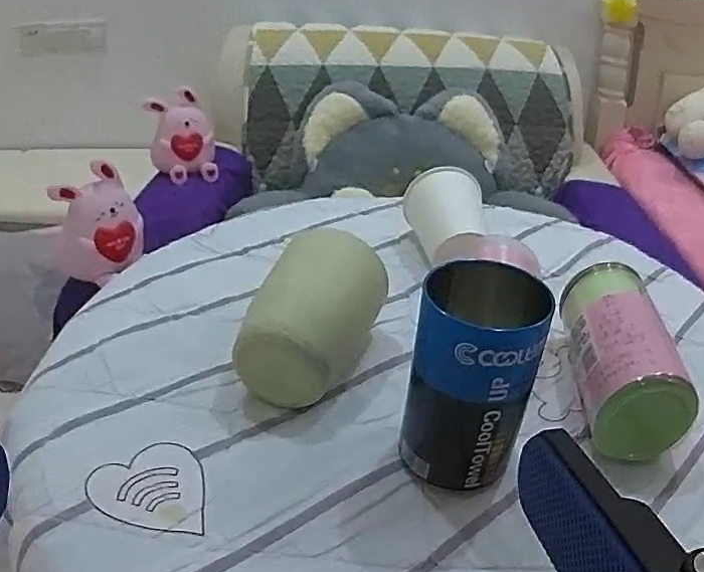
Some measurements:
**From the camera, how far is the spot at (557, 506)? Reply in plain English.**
The spot at (557, 506) sits about 0.099 meters away.

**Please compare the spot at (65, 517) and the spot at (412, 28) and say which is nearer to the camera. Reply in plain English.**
Pretty sure it's the spot at (65, 517).

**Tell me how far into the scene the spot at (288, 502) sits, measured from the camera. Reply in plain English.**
The depth is 0.304 meters.

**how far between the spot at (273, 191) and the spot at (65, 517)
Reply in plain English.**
Best guess: 0.862 meters.

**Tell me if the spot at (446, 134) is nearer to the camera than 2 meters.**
yes

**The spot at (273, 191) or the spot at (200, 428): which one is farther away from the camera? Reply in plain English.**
Probably the spot at (273, 191).

